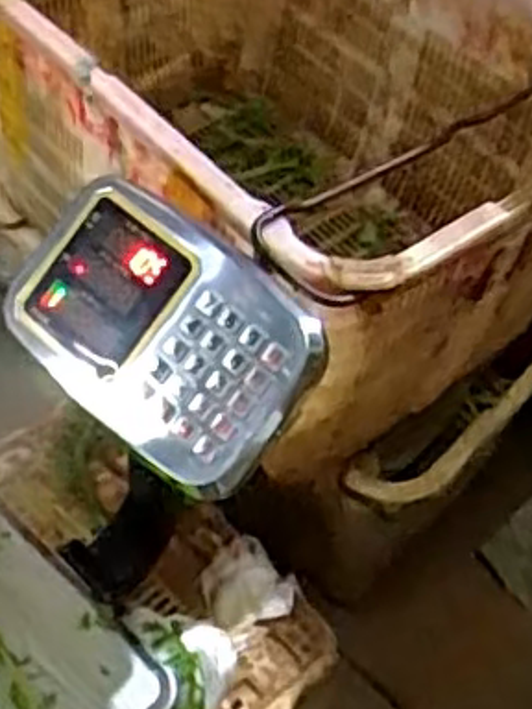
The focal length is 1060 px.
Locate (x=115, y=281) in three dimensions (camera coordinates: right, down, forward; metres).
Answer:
(-0.113, -0.055, 0.785)

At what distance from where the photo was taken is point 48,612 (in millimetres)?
901

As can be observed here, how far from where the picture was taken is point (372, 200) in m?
1.313

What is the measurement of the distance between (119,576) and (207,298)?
376 mm

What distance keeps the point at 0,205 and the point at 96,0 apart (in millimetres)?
288

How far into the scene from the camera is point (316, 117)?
1.353 metres

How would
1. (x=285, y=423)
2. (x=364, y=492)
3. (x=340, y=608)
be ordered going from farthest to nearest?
1. (x=340, y=608)
2. (x=364, y=492)
3. (x=285, y=423)

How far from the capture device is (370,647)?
1.359m

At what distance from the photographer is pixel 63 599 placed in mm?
909

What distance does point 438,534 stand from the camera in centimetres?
142.6

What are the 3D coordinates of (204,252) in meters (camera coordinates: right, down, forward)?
(-0.045, -0.074, 0.751)

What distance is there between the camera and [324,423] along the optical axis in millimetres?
969

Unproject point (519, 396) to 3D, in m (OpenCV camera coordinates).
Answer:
(0.276, 0.043, 1.173)

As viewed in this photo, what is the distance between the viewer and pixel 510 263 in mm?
946

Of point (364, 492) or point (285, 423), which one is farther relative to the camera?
point (364, 492)

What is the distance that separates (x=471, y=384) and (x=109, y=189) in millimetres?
632

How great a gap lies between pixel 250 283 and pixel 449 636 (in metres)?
0.801

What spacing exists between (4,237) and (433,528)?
28.25 inches

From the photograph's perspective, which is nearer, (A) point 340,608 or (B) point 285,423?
(B) point 285,423

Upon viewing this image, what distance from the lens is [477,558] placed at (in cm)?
142.3

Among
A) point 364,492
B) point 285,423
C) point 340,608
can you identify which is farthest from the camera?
point 340,608
